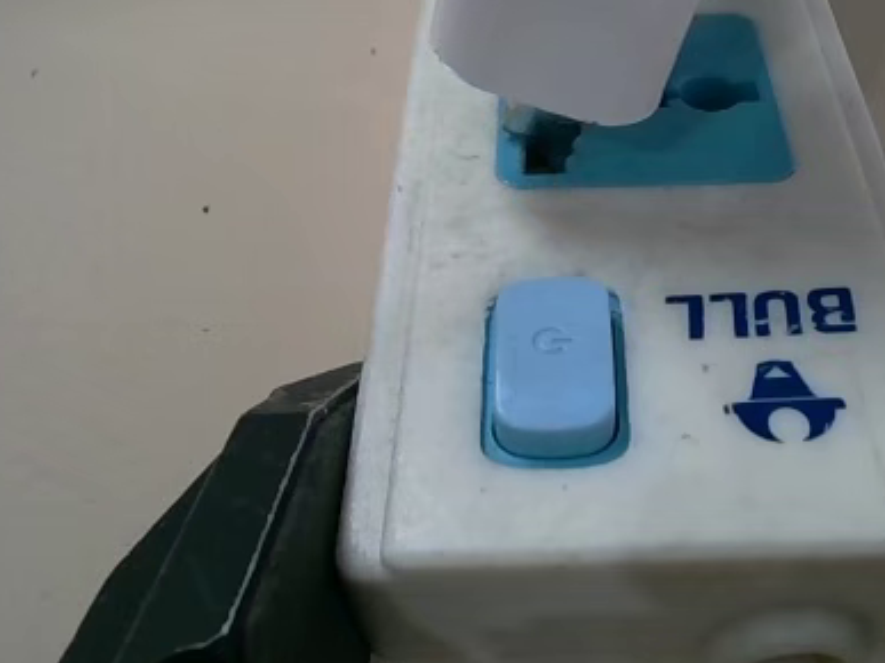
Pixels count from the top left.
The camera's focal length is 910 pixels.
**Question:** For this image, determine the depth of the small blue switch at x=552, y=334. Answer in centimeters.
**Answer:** Approximately 8.1 cm.

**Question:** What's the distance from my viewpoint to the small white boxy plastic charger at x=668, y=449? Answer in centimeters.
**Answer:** It's 7.6 cm away.

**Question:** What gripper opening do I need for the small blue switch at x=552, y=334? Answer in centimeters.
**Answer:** The small blue switch at x=552, y=334: about 1.1 cm.

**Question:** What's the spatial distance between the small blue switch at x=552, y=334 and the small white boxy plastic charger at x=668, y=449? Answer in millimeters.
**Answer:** Straight line: 15 mm.

